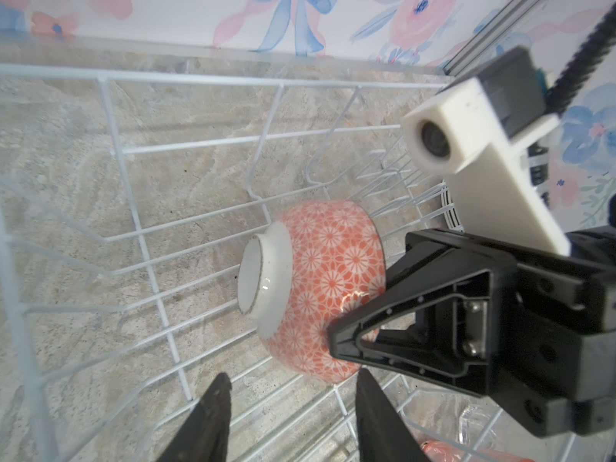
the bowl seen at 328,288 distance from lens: 5.2 inches.
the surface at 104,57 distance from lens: 9.7 inches.
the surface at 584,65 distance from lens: 4.7 inches.
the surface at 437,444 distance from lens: 11.5 inches.
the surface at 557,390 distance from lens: 4.4 inches.
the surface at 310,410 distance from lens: 9.4 inches.
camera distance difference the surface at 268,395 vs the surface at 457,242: 2.8 inches.
